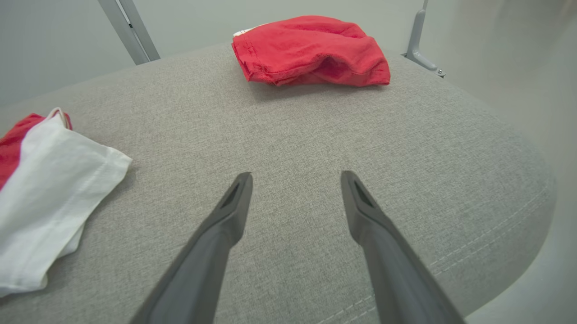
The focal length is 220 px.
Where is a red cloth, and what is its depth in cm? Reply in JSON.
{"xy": [307, 48], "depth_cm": 22.3}
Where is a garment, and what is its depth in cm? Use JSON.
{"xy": [69, 170], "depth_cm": 15.2}
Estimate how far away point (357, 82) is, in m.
0.234
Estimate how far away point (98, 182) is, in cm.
16.7
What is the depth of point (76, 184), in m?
0.157
